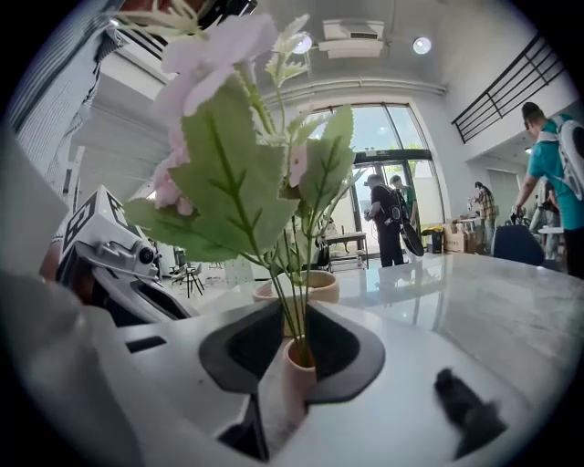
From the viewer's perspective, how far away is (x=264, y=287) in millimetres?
340

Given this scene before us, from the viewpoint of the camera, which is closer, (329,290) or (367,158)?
(329,290)

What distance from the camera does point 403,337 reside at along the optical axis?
0.597 ft

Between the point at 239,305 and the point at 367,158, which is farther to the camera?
the point at 367,158

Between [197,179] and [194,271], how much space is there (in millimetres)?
3802

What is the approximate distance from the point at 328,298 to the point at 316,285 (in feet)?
0.406

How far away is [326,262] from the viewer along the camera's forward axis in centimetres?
304.6

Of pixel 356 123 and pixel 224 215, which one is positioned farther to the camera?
pixel 356 123

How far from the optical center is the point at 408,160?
2.984m

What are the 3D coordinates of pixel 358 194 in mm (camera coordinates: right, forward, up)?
(1716, 3424, 1002)

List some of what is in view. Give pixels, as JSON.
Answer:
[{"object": "stems", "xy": [294, 292]}, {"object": "slim peach vase", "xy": [299, 369]}]

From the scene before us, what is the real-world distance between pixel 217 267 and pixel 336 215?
3.979 m

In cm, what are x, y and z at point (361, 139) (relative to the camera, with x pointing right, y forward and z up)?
(194.9, 328.4, 267.8)

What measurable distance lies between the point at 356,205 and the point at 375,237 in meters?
1.007

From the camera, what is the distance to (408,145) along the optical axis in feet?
9.808

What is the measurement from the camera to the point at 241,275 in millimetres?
3385

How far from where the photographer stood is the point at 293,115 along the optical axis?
3366mm

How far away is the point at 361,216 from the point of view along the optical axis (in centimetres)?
344.5
